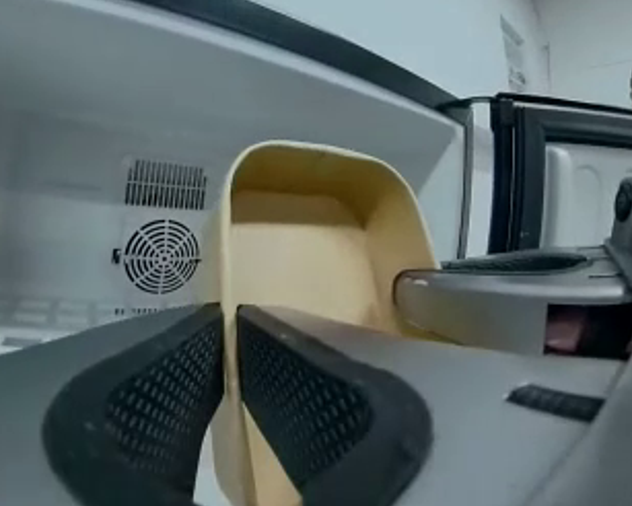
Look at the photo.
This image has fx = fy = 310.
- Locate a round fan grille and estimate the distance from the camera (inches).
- (163, 256), 12 in
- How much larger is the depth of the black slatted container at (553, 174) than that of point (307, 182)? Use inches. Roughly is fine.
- I'd need a view that shows the black slatted container, and this one doesn't.
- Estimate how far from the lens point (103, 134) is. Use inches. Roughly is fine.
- It's 9 in away.
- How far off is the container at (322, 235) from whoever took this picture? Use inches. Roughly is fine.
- I'd estimate 7 in.
